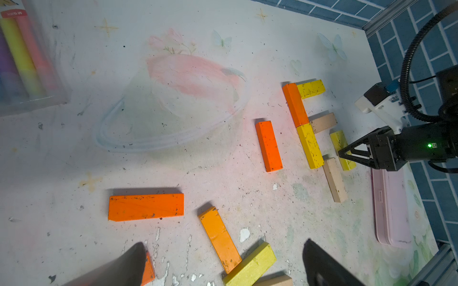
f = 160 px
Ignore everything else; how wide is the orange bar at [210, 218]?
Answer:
Roughly 2.7 cm.
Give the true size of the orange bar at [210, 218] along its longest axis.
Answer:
8.8 cm, roughly.
